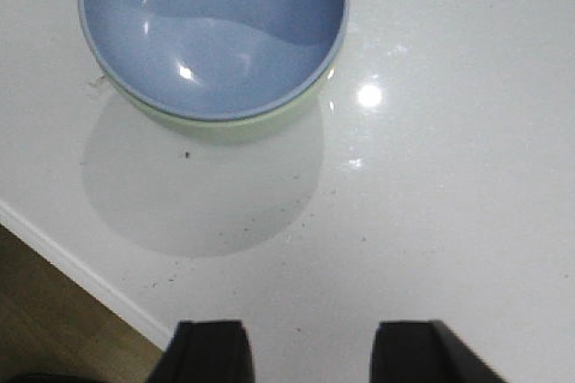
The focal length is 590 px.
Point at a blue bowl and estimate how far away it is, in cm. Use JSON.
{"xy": [214, 25], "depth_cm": 36.3}
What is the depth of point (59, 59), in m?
0.372
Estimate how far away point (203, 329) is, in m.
0.105
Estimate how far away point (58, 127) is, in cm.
35.4
